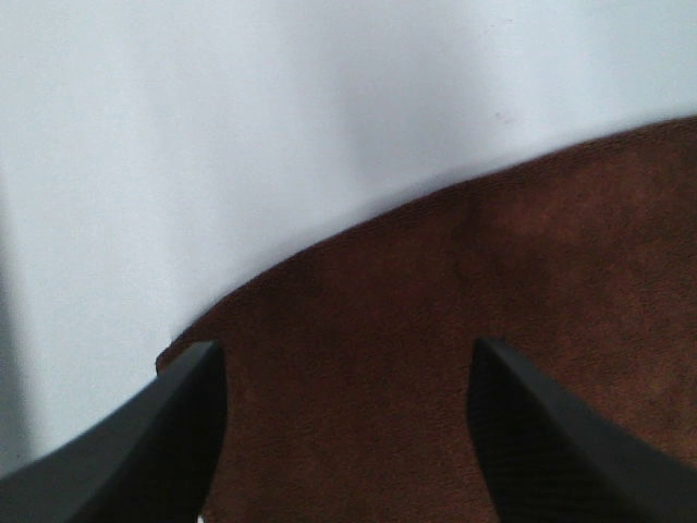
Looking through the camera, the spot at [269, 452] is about 215 millimeters away.
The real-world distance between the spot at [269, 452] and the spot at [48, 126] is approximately 160 millimeters.
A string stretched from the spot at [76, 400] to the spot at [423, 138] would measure 175 millimeters.
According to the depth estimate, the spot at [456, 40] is 226 millimeters from the camera.
